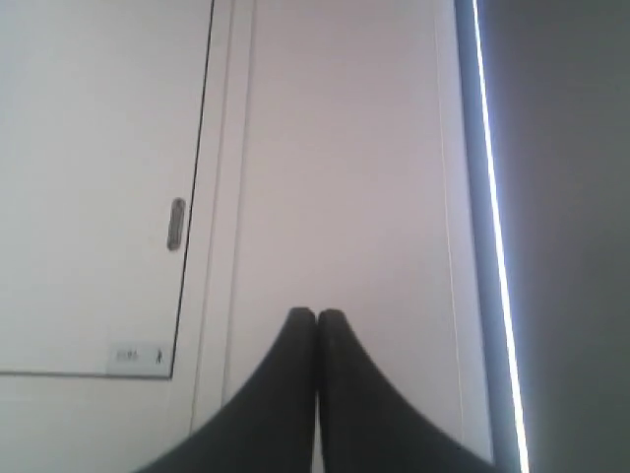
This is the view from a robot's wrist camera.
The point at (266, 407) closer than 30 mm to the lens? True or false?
false
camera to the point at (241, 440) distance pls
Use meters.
~0.064 m
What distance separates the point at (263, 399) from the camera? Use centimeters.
~7.6 cm
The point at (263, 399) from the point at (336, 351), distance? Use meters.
~0.022 m
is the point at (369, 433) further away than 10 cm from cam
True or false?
false
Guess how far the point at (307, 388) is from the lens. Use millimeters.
~87 mm
